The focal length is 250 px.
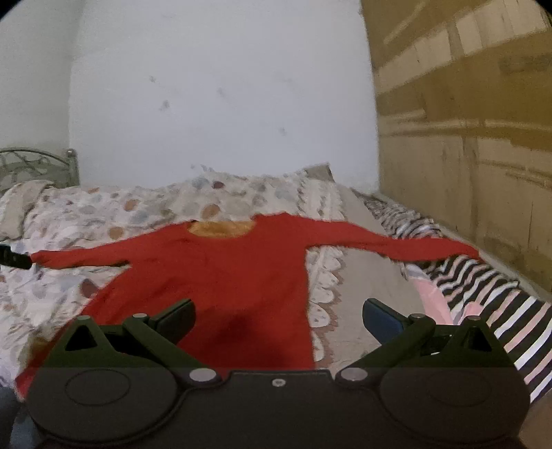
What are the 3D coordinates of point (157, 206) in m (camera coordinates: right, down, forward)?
(-0.387, -0.104, 0.758)

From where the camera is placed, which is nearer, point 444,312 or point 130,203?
point 444,312

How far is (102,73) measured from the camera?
135.7 centimetres

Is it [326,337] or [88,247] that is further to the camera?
[88,247]

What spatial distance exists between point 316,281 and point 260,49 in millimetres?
1618

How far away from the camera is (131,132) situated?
60.19 inches

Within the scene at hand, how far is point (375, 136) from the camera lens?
4.941 feet

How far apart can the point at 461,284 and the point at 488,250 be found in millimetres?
379

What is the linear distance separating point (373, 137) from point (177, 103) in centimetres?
132.1

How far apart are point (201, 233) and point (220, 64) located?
139.6 cm

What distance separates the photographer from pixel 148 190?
2.762 feet

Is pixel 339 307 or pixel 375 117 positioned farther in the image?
pixel 375 117

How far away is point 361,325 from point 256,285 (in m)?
0.157

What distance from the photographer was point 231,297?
0.342 meters

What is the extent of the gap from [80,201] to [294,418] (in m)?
1.105

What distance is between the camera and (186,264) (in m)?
0.453

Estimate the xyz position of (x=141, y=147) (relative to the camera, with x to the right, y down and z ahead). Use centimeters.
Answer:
(-96.8, -64.4, 156.7)

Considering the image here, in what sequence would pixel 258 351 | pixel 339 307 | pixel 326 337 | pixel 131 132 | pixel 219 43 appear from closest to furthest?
1. pixel 258 351
2. pixel 326 337
3. pixel 339 307
4. pixel 219 43
5. pixel 131 132

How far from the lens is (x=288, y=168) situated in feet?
5.264

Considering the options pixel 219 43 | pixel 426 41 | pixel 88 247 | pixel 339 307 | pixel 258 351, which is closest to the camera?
pixel 258 351

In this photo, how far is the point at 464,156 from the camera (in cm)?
67.1

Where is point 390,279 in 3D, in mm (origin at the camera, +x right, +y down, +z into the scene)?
(184, 67, 395)

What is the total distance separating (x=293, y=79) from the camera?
1416 millimetres
